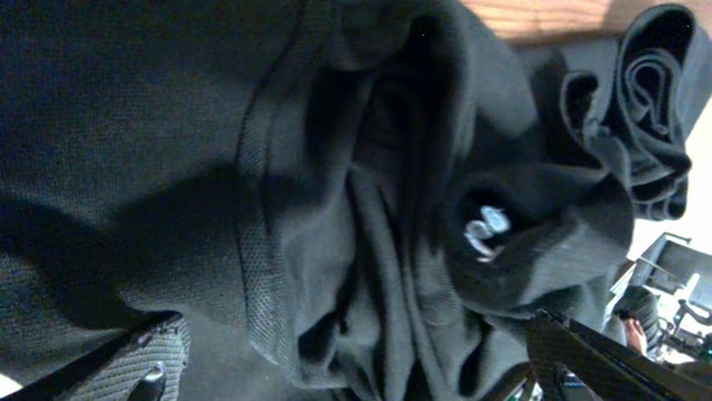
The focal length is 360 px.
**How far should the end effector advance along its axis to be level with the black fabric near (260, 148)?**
20 mm

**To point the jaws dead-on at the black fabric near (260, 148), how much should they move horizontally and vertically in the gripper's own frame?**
24 mm to the left, then 43 mm up

